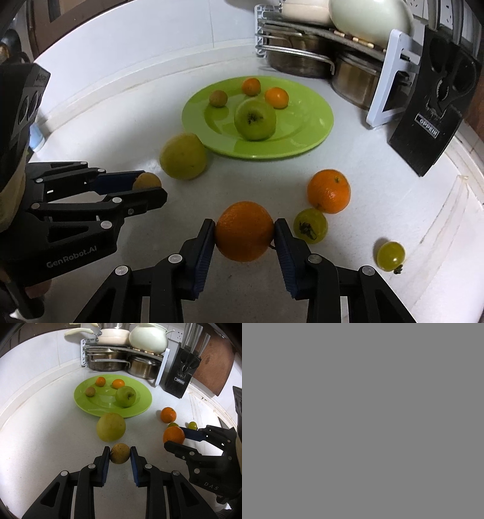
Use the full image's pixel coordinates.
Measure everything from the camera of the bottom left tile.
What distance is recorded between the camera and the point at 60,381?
305mm

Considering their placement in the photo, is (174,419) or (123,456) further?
(174,419)

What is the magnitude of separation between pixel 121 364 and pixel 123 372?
0.138ft

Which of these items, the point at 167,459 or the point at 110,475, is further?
the point at 167,459

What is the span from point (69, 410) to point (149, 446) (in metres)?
0.20

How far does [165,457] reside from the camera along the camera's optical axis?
0.16 metres

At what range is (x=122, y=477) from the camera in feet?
0.44

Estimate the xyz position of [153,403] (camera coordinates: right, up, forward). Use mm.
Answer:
(102, 64, 263)

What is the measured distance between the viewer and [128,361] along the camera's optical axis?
1.131 ft

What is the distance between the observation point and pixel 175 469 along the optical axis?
0.15 metres

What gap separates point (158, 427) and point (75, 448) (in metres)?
0.18

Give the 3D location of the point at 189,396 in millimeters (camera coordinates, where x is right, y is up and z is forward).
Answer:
(353, 147, 362)

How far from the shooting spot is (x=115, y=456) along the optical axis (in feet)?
0.35

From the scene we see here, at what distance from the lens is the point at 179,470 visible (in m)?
0.14

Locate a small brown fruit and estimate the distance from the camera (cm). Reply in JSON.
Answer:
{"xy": [119, 453], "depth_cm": 10.8}

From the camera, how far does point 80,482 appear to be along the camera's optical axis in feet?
0.18

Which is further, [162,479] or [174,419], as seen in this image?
[174,419]

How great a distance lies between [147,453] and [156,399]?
195 millimetres

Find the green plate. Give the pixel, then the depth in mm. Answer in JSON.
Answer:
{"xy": [84, 401], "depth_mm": 212}
